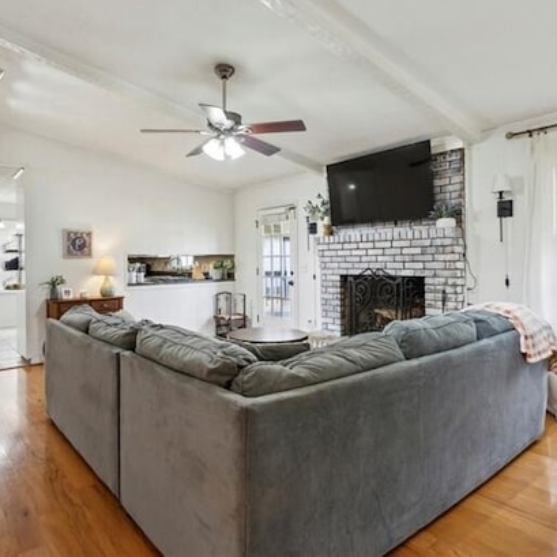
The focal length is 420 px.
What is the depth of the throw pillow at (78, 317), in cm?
299.2
